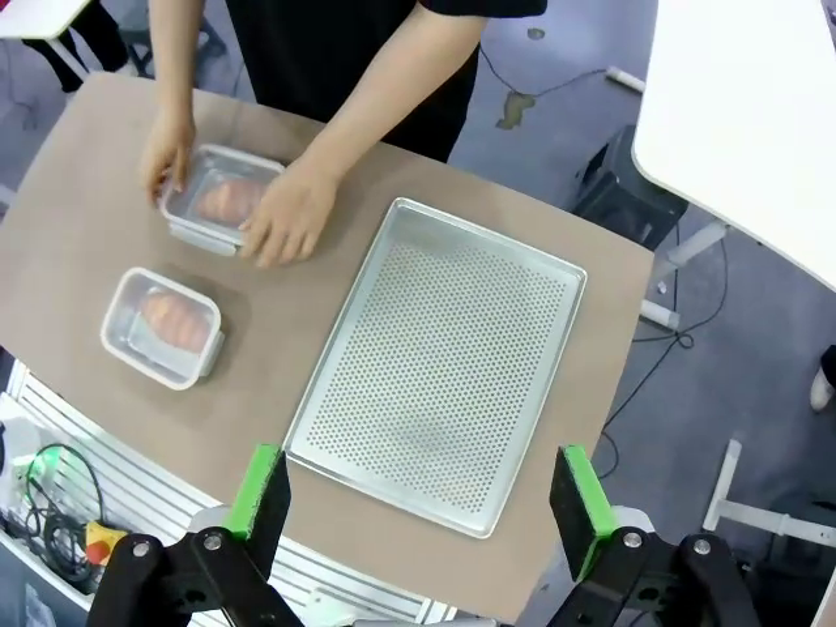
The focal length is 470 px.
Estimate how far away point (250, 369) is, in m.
0.646
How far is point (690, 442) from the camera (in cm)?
148.2
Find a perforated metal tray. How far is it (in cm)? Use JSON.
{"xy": [422, 404], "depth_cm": 63.5}
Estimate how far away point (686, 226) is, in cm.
162.1
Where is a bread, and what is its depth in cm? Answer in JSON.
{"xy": [173, 316], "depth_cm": 61.7}
